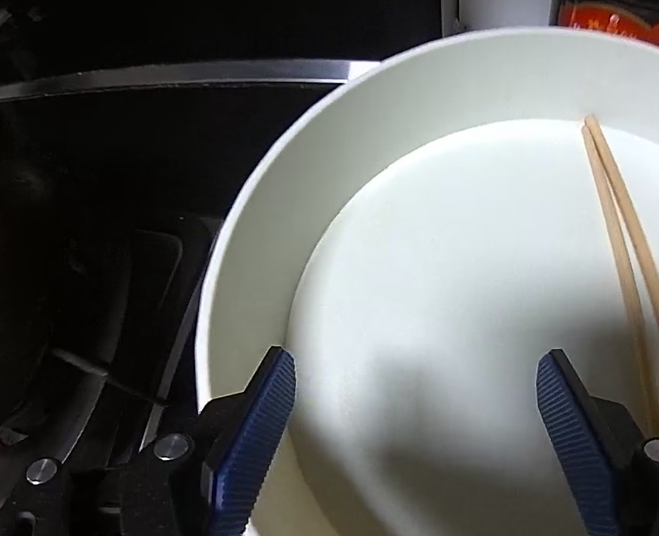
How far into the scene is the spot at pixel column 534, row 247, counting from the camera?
20.5 centimetres
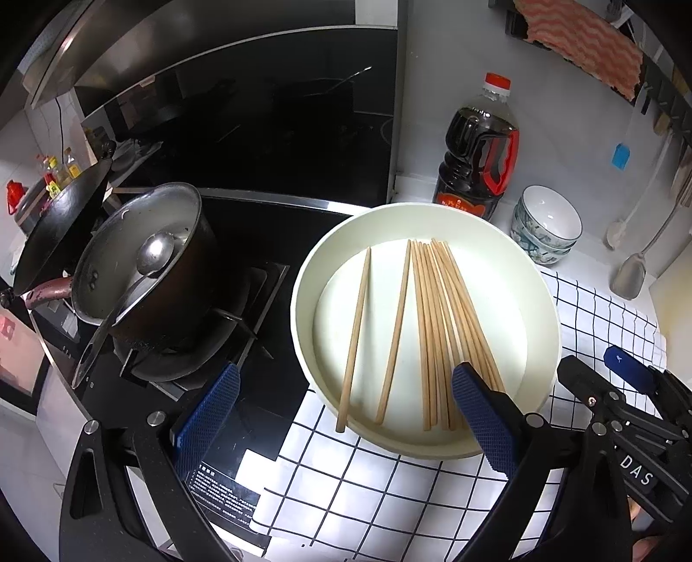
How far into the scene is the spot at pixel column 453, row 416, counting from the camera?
22.8 centimetres
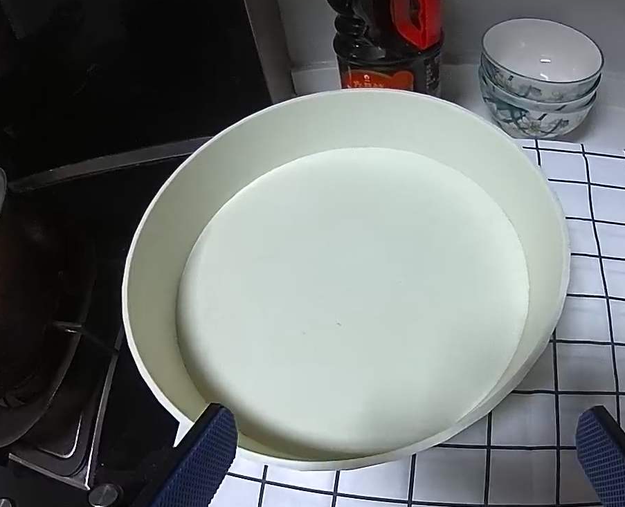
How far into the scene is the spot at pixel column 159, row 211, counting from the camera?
31.0 centimetres
